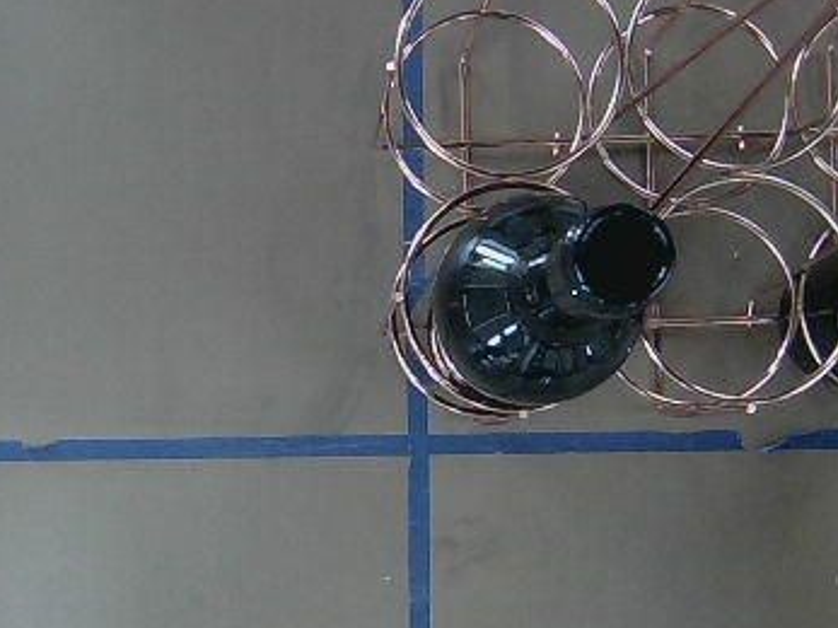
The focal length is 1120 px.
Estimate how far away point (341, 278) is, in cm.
53.5
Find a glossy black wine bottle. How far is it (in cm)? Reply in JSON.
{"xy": [549, 283], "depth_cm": 30.5}
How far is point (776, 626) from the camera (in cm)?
53.2
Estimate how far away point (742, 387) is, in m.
0.533
